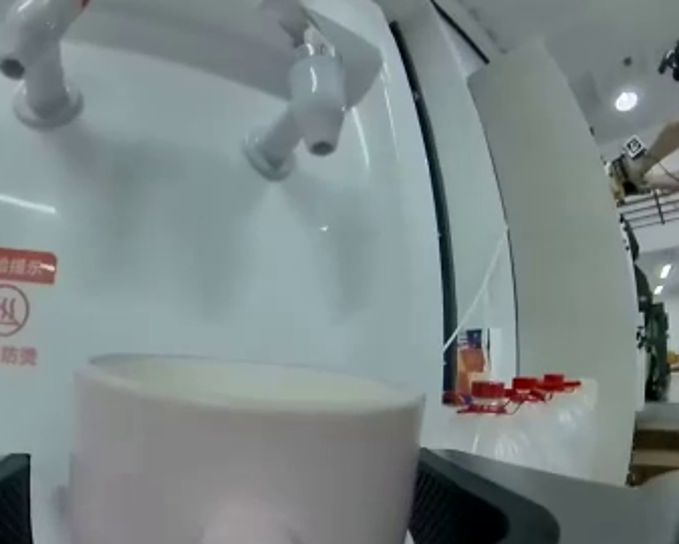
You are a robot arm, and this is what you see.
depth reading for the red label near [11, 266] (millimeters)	62
